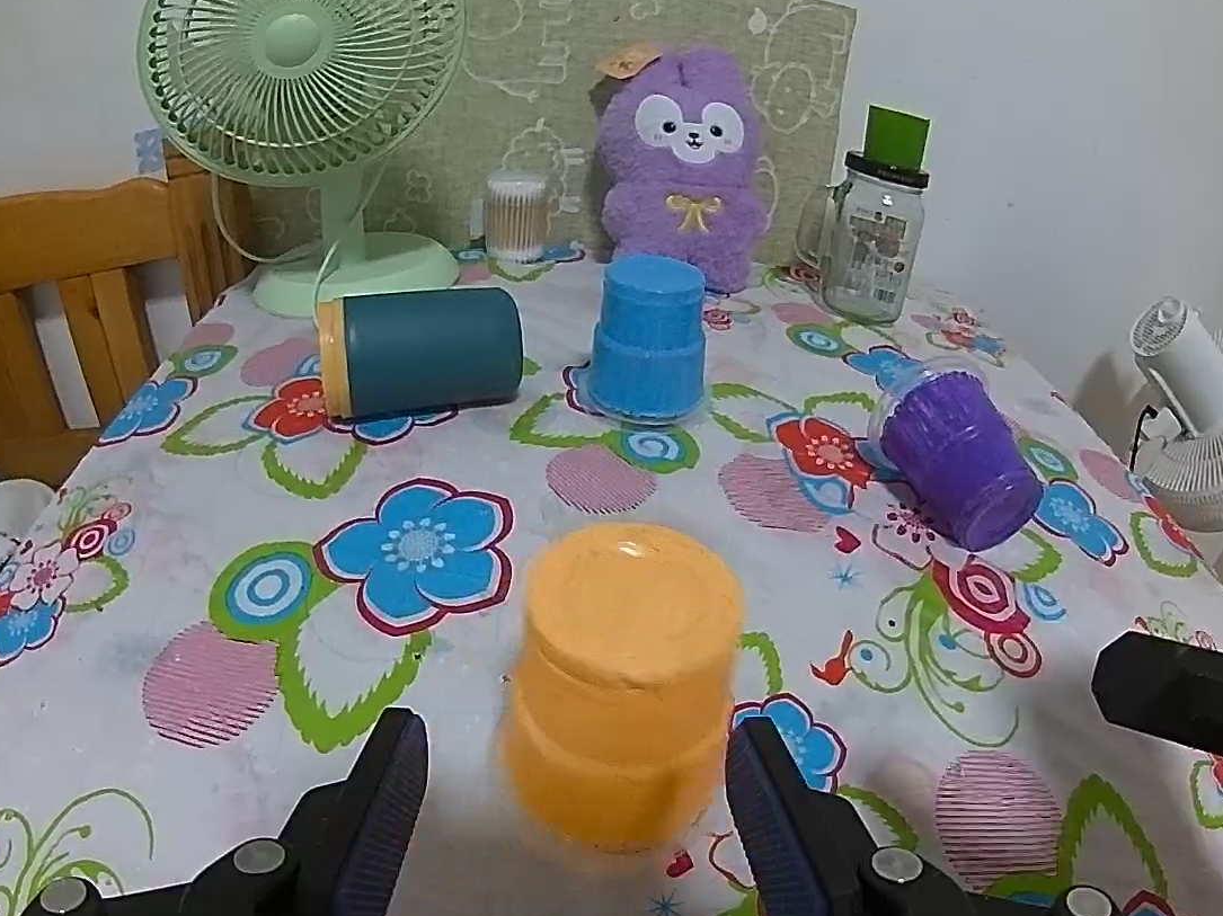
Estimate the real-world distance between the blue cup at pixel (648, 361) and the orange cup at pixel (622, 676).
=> ~9.4 inches
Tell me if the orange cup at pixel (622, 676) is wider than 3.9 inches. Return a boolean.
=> false
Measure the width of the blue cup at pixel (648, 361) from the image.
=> ~2.3 inches
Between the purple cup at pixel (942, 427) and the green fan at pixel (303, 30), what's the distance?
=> ~16.7 inches
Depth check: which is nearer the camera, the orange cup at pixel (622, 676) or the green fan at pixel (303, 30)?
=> the orange cup
